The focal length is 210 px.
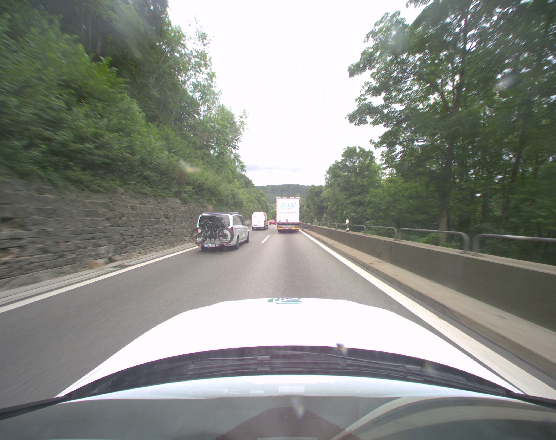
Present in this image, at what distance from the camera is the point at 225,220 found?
9048mm

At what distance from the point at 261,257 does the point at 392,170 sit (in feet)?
36.5

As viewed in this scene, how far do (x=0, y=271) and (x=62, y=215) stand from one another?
197 centimetres

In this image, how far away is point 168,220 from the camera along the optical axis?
451 inches

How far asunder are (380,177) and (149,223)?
114ft

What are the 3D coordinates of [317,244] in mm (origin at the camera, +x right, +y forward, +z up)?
(2146, 12482, -1528)

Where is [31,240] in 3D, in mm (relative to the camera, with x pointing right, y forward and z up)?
(-6178, 5139, -535)

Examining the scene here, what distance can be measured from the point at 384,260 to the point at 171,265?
23.1ft

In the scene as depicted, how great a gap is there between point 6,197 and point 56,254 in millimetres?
1646

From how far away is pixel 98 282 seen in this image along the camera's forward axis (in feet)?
17.2

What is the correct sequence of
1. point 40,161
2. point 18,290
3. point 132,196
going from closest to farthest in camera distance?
point 18,290 < point 40,161 < point 132,196

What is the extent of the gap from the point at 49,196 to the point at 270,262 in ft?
21.9

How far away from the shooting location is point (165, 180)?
11945mm

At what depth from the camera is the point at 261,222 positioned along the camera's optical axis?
27872 mm

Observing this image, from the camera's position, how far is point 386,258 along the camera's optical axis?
6.63 m

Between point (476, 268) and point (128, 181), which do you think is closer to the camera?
point (476, 268)

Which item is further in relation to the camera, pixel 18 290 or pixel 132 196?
pixel 132 196

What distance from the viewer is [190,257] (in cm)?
823

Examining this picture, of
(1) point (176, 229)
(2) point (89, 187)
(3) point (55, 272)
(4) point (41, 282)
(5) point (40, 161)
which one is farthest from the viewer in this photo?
(1) point (176, 229)

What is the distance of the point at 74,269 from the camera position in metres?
5.93

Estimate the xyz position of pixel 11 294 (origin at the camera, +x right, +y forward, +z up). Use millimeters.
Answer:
(-5633, 4326, -1558)

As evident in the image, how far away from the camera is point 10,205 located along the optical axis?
4942 millimetres

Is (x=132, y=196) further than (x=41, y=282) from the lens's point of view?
Yes
